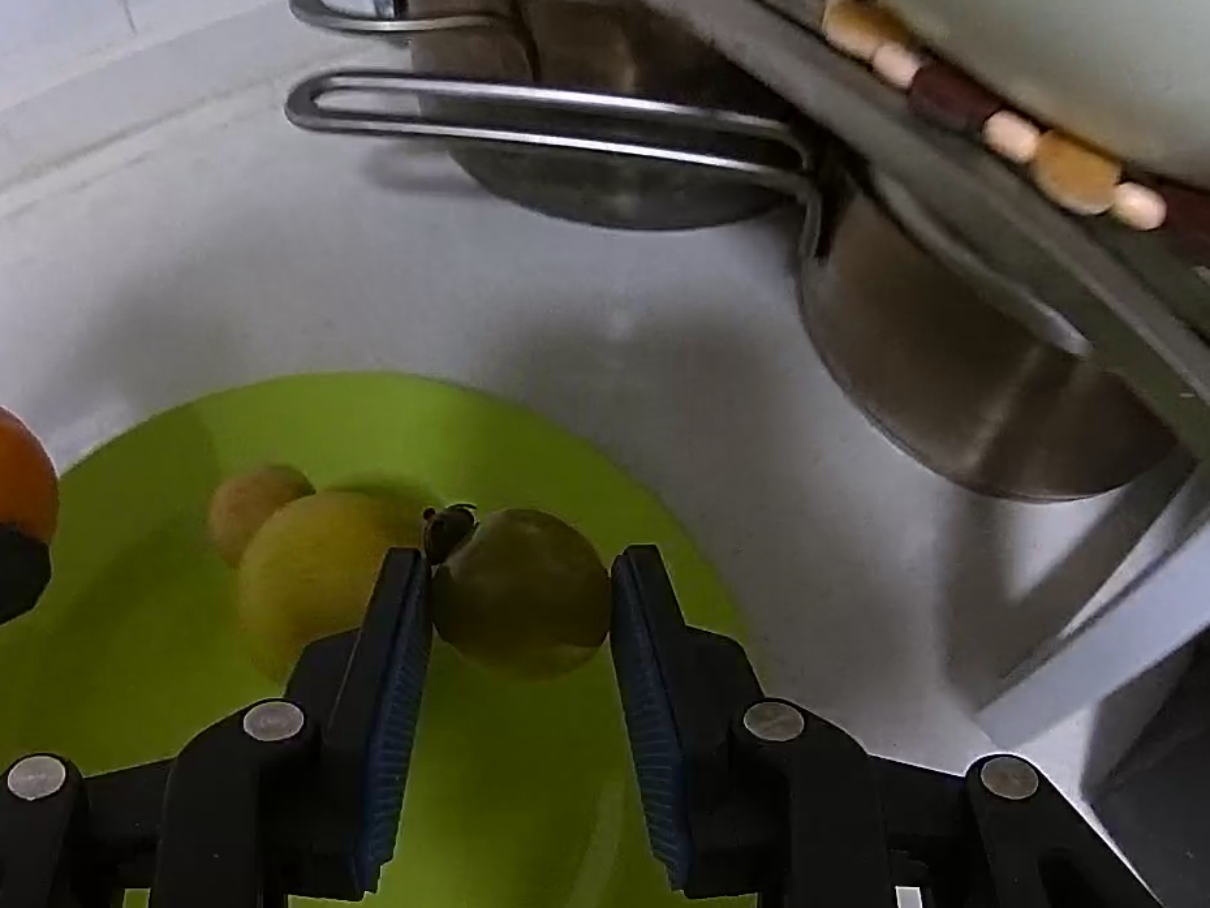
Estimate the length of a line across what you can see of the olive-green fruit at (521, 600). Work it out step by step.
Real span ≈ 2.4 cm
Edge pixels: (506, 669), (541, 511)
Span in pixels = √((541 - 506)² + (669 - 511)²) = 162 px
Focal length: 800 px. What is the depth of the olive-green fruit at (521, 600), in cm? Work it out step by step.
Distance = focal length · real span / span in pixels = 800 · 2.4 / 162 = 11.9 cm
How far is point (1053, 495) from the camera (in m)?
0.20
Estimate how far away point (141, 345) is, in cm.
26.7
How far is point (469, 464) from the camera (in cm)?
21.2
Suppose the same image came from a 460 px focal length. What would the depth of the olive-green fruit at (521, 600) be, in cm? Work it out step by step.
Distance = focal length · real span / span in pixels = 460 · 2.4 / 162 = 6.8 cm
